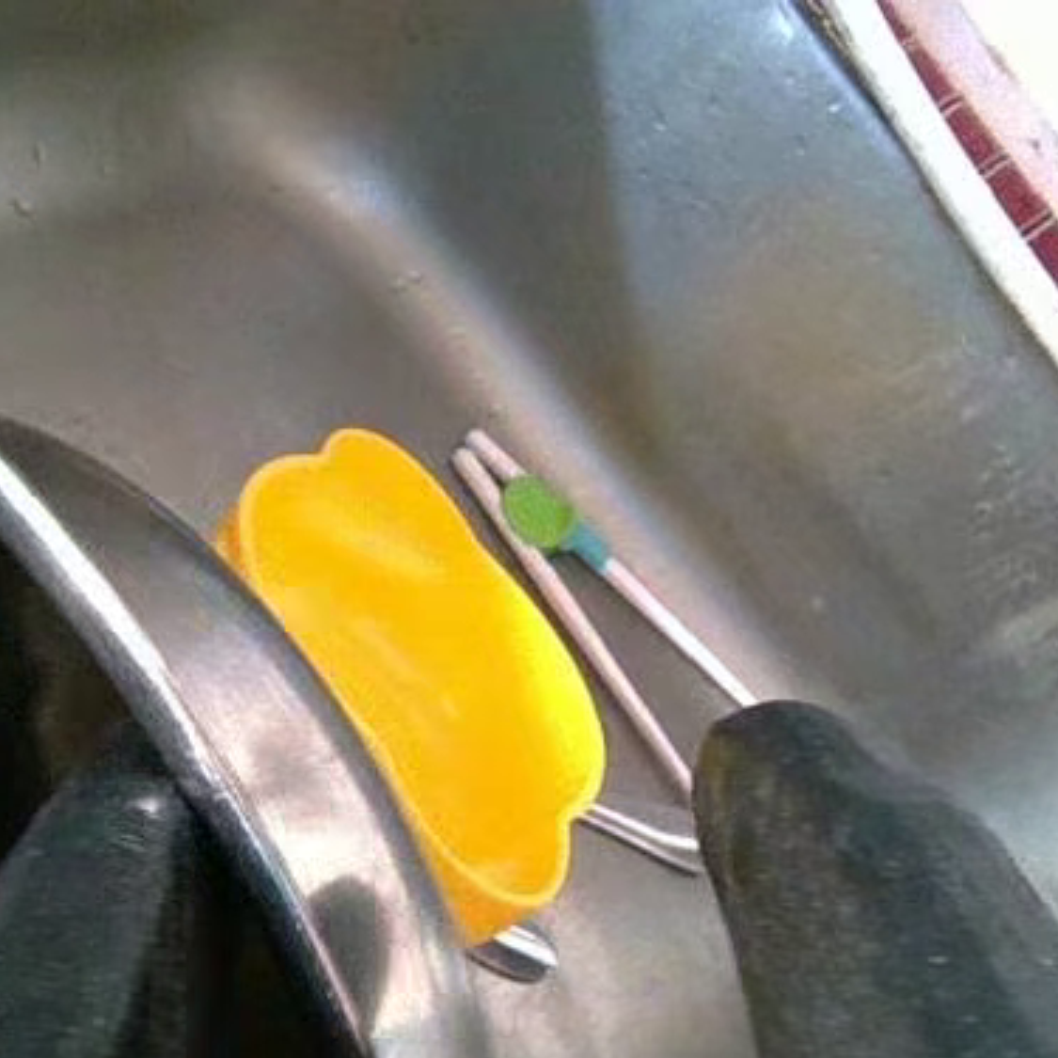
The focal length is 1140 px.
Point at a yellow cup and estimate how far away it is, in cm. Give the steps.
Pixel: (435, 664)
Edges: (304, 456), (565, 875)
Size in the image = sqrt((565 - 304)^2 + (875 - 456)^2) = 494 px
Real size: about 11.6 cm
Depth = focal length * real size / size in the image = 1140 * 11.6 / 494 = 26.8 cm
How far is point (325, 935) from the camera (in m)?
0.076
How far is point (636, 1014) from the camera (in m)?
0.304
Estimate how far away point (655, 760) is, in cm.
34.0
